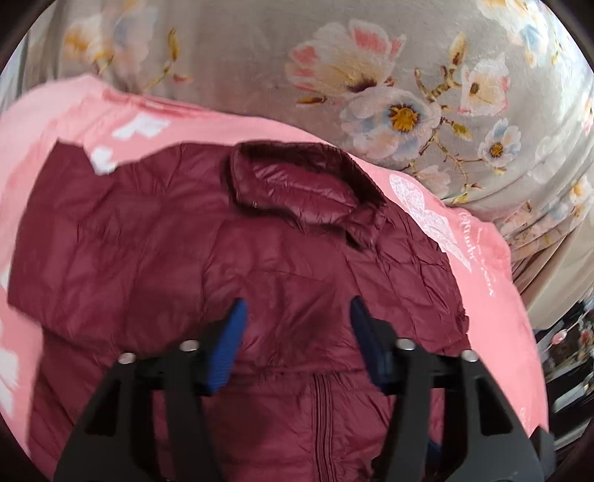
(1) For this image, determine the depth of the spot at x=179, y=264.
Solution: About 7.2 inches.
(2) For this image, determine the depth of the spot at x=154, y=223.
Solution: About 7.8 inches.
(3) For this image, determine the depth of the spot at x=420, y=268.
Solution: About 11.2 inches.
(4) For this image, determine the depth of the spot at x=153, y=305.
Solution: About 5.9 inches.
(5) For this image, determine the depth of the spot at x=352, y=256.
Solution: About 10.4 inches.
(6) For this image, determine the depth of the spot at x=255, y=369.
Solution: About 5.7 inches.
